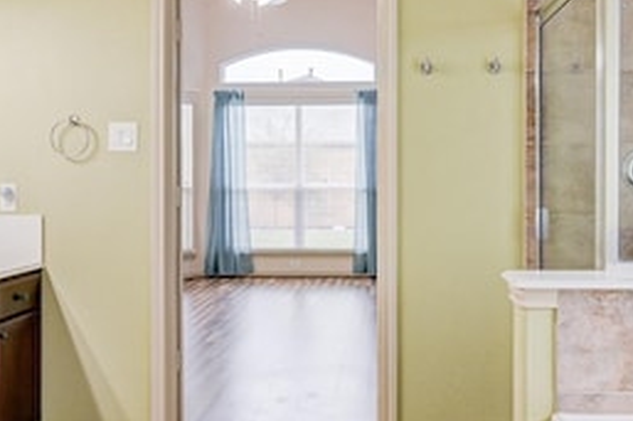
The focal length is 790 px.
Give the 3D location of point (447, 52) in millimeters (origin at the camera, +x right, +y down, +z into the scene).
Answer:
(529, -645, 3234)

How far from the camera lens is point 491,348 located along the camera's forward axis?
329 cm

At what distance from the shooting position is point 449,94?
3240 millimetres

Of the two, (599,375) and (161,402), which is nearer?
(599,375)

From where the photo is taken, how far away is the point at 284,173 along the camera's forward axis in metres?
8.93

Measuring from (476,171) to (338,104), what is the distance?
5.69 meters

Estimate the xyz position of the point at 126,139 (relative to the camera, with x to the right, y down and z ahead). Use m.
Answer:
(-0.80, -0.30, 3.28)

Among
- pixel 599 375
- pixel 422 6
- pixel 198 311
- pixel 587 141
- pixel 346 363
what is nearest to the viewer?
pixel 599 375

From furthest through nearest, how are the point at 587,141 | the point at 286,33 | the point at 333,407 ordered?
1. the point at 286,33
2. the point at 333,407
3. the point at 587,141

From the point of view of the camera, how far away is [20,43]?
3.28 meters

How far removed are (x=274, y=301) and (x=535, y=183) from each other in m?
4.31

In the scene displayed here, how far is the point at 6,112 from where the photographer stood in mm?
3295

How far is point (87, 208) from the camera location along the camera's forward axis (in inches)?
130

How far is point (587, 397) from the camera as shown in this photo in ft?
6.62

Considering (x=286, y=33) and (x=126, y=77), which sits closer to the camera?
(x=126, y=77)

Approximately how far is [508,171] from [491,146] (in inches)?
4.8

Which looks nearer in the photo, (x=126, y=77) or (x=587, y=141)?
(x=587, y=141)

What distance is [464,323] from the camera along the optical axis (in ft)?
10.8

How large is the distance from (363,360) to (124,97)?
241 cm

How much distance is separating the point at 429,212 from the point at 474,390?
0.75m

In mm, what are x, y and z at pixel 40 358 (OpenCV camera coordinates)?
(-1171, 625, 3310)

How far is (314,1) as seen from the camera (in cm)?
853

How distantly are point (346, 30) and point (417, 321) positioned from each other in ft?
19.1
